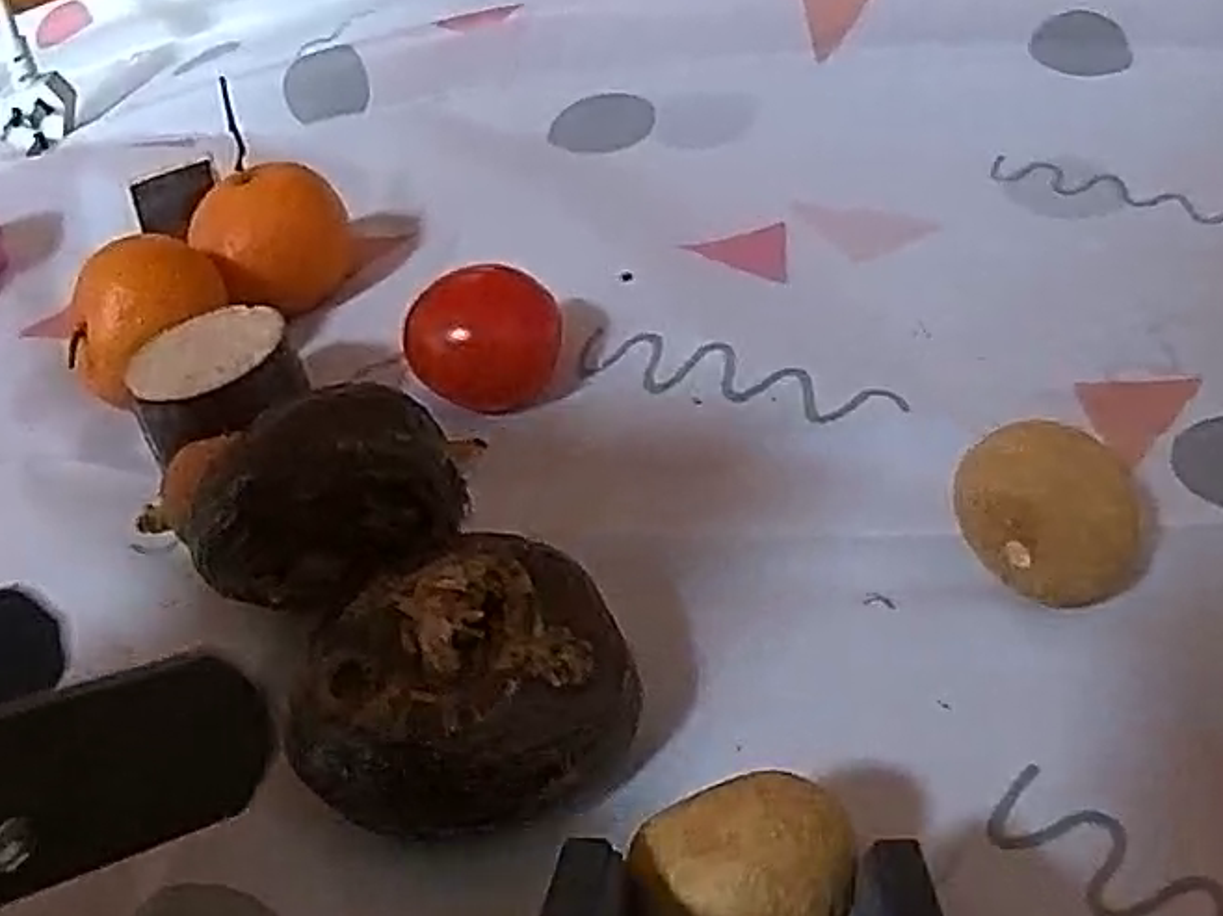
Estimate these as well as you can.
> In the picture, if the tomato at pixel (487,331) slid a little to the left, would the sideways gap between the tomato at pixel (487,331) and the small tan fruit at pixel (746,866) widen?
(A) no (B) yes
B
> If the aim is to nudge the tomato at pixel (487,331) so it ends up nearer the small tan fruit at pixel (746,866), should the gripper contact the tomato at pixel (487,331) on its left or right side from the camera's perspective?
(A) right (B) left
B
